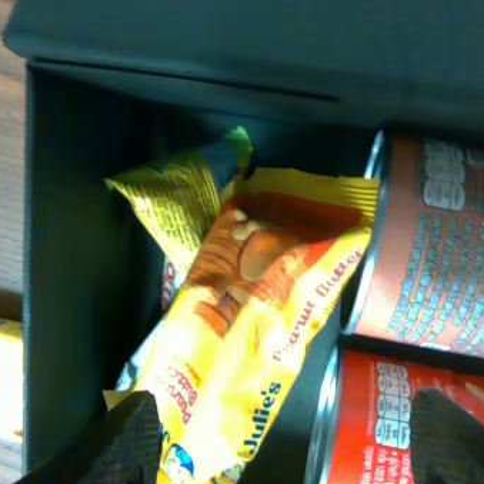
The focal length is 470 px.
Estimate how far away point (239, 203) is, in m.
0.15
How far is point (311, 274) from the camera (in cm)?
13.4
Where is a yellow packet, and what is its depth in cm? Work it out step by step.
Location: (284, 247)
Edge pixels: (177, 298), (301, 364)
Size in the image = √((301 - 177)² + (364 - 298)²) = 140 px
Real size ≈ 4.3 cm
Depth = focal length · real size / size in the image = 470 · 4.3 / 140 = 14.4 cm
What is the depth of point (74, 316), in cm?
15.0
